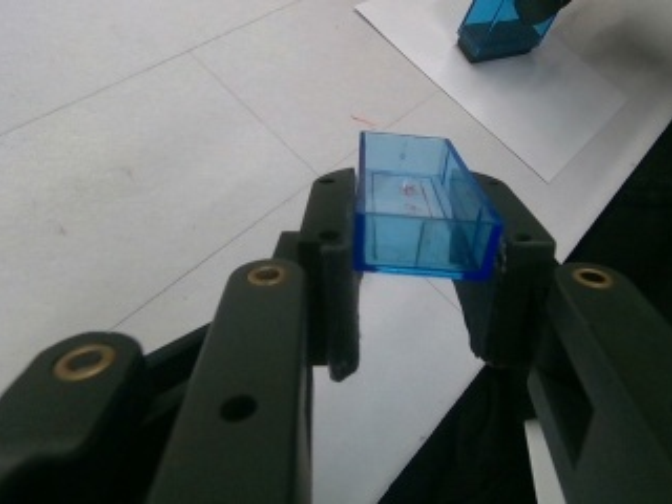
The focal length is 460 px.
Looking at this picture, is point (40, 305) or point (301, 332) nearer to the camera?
point (301, 332)

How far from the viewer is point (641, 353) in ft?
0.194

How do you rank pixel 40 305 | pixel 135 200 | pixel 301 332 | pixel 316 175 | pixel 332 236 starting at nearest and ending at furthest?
1. pixel 301 332
2. pixel 332 236
3. pixel 40 305
4. pixel 135 200
5. pixel 316 175

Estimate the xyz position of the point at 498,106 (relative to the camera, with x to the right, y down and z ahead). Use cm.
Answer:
(9.2, -8.3, 25.0)

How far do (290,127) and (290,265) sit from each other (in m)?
0.149

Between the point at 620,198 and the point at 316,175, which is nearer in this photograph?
the point at 316,175

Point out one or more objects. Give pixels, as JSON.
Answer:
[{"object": "cap", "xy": [416, 206]}]

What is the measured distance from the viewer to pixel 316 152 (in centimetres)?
21.5

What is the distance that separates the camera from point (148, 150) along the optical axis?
0.200 m

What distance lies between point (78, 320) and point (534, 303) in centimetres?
15.2

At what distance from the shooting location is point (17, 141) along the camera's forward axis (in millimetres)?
191

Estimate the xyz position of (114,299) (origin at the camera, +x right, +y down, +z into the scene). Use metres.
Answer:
(-0.080, 0.017, 0.171)

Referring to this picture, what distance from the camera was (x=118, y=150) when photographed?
0.198m

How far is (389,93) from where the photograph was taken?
239mm

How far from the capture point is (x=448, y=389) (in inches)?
6.99

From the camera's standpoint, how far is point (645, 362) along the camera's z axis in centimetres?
5.7

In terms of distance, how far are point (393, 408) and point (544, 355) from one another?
98mm

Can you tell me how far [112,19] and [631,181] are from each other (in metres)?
0.297
